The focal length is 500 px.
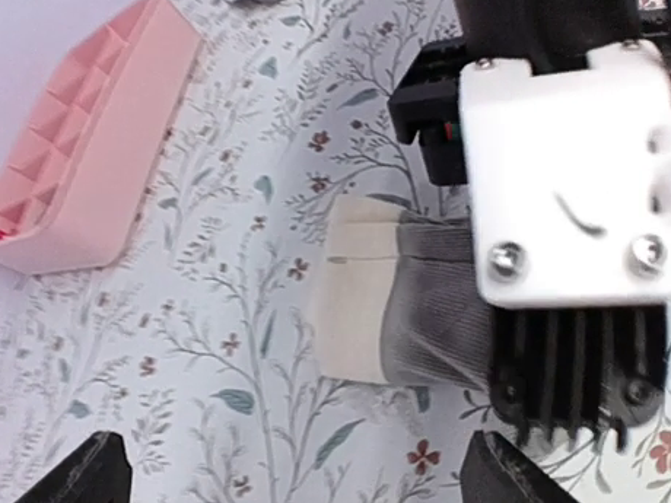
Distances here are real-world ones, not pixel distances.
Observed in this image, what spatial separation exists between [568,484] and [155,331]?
0.921 feet

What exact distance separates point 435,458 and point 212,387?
14.5 cm

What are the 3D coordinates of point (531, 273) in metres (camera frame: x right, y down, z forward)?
(0.034, 0.004, 0.081)

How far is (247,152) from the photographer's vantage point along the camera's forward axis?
370 mm

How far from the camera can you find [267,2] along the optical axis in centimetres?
46.4

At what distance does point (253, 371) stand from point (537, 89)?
0.229 meters

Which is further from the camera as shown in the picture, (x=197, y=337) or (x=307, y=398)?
(x=197, y=337)

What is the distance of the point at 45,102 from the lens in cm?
53.5

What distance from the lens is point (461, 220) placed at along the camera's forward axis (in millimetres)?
227

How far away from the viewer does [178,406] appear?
0.972ft

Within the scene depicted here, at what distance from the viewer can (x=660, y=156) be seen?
7.3 cm

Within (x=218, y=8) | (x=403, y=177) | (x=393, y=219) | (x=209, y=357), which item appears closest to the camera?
(x=393, y=219)

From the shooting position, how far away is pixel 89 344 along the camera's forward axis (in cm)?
38.0

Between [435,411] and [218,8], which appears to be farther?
[218,8]

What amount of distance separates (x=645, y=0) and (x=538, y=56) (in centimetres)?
20.3

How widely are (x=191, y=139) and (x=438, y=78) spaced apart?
32.6cm

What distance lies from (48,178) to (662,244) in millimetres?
503

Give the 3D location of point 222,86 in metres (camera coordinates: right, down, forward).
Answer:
(-0.104, -0.153, 0.436)

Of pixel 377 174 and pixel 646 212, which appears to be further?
pixel 377 174

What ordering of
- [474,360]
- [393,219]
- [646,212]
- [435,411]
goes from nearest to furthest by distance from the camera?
[646,212]
[474,360]
[435,411]
[393,219]

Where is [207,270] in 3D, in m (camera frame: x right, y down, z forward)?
(-0.088, 0.014, 0.336)

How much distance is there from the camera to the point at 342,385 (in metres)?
0.244

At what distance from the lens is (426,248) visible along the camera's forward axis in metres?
0.222
